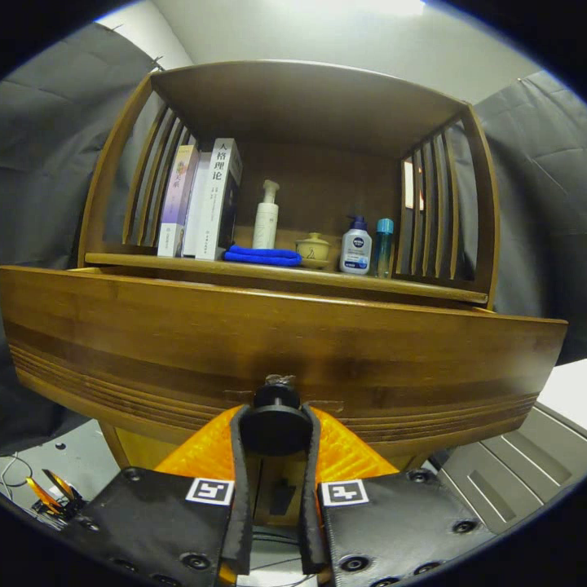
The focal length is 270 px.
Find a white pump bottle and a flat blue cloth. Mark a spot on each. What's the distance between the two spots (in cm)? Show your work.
White pump bottle: at (266, 216), depth: about 49.6 cm
Flat blue cloth: at (262, 256), depth: about 45.1 cm
Gap in the image plane: about 10.2 cm
Depth gap = 49.6 - 45.1 = 4.5 cm
Straight-line distance = sqrt(gap in the image plane^2 + depth gap^2) = sqrt(10.2^2 + 4.5^2) = 11.1 cm
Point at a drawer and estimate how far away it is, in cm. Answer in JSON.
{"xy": [162, 342], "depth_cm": 16.8}
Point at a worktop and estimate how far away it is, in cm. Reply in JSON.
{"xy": [146, 261], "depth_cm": 27.5}
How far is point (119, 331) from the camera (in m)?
0.17
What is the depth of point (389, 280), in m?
0.29
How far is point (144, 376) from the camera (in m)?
0.17
